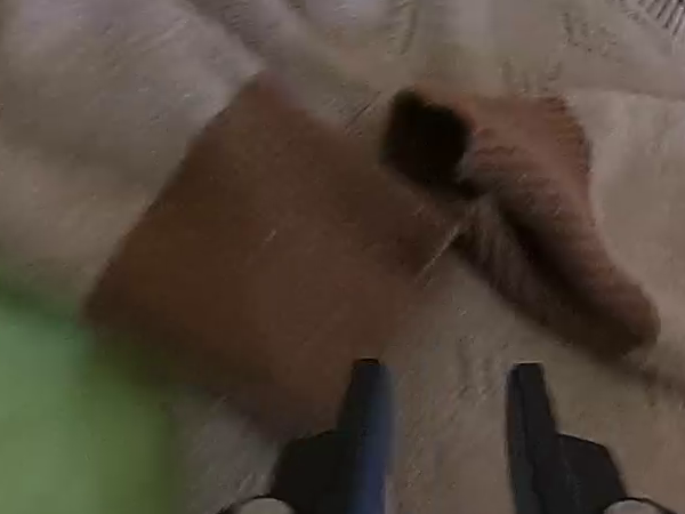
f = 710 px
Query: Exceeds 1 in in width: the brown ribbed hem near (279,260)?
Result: Yes
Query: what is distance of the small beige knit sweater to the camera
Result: 6.3 in.
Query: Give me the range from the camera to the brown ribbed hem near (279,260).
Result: 6.0 in or so.
